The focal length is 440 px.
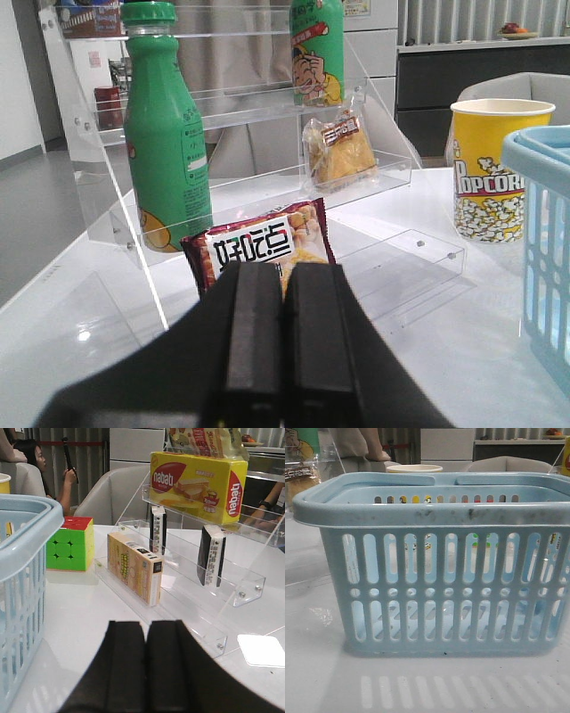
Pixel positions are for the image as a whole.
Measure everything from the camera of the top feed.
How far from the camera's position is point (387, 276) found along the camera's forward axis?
0.522 m

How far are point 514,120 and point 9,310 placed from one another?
24.38 inches

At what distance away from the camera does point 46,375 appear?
394mm

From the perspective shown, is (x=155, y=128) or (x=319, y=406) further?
(x=155, y=128)

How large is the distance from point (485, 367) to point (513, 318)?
0.087 meters

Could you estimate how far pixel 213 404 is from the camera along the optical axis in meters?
0.066

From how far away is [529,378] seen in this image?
0.358 meters

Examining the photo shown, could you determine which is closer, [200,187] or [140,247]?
[140,247]

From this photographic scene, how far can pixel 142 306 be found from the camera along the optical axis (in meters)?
0.492

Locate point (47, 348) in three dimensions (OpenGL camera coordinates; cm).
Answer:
(-23.2, -15.1, -43.0)

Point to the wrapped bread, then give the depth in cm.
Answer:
[337, 152], 48.9 cm

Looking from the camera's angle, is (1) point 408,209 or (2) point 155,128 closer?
(2) point 155,128

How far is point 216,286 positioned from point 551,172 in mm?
267

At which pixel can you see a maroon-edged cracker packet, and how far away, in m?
(262,245), 0.374 m

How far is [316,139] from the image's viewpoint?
0.478 meters

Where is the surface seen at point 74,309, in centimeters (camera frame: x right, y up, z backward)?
(-23.6, -12.9, -49.3)

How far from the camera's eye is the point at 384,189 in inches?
20.53

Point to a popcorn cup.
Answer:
[495,169]

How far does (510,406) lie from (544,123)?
0.338 meters

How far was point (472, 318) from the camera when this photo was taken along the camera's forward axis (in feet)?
1.434
